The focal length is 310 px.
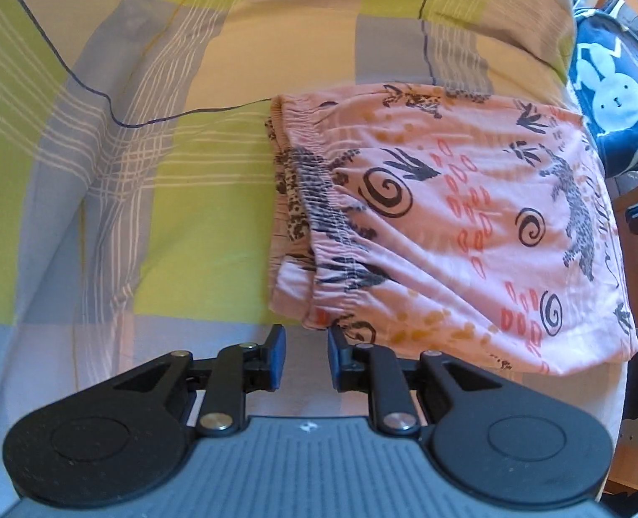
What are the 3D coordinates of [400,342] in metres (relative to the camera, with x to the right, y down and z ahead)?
(0.045, 0.046, 0.165)

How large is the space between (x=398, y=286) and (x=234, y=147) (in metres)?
0.152

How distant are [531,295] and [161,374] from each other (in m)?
0.242

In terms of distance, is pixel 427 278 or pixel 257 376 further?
pixel 427 278

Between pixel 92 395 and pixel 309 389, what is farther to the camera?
pixel 309 389

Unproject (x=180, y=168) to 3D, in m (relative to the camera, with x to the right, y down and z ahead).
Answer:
(-0.103, -0.067, 0.209)

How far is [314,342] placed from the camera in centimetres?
18.9

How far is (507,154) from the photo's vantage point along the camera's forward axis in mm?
219

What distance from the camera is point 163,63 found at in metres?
0.232

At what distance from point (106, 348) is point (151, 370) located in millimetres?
132

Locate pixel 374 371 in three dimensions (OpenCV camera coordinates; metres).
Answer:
(0.017, 0.034, 0.088)

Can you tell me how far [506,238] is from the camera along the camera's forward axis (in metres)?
0.207

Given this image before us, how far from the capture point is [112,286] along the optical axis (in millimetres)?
183

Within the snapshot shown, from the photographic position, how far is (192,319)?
0.188 meters

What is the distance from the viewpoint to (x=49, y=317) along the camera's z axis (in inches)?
4.85

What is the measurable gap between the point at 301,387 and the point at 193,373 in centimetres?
10.6

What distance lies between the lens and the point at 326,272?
0.160 metres

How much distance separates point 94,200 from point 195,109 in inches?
4.32

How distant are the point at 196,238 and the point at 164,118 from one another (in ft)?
0.380

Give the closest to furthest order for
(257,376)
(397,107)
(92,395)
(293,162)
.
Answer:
(92,395), (257,376), (293,162), (397,107)

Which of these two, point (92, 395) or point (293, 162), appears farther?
point (293, 162)

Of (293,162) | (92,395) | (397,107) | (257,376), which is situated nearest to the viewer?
(92,395)

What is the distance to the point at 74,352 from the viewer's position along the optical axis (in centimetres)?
14.0
